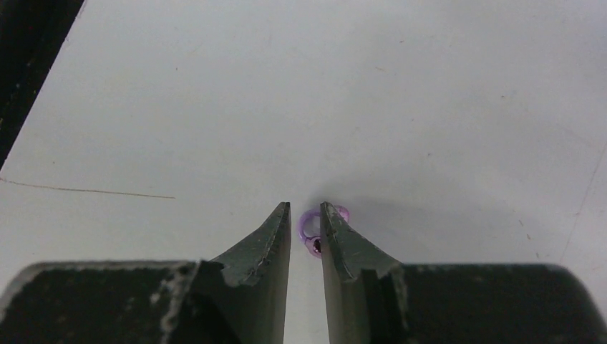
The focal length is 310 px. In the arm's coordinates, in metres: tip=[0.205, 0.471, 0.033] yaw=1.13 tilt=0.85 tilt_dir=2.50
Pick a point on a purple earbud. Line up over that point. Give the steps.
Purple earbud: at (311, 241)
Where the gripper would land: (298, 203)
Error right in the image ≈ 0.006 m
Error up in the image ≈ -0.019 m
Image right, in the arm's axes = (cos(yaw), sin(yaw)) = (cos(1.13), sin(1.13)) = (0.427, 0.904)
Image up, in the arm's axes = (-sin(yaw), cos(yaw)) = (-0.904, 0.427)
Move = error right * image right + error up * image up = 0.006 * (0.427, 0.904) + (-0.019) * (-0.904, 0.427) = (0.020, -0.003) m
Goal = tip + move = (0.205, 0.471) + (0.020, -0.003) = (0.225, 0.468) m
Distance to move = sqrt(0.020^2 + (-0.003)^2) = 0.02022 m
Already lined up (within 0.02 m)? 0.02022 >= 0.02, so no
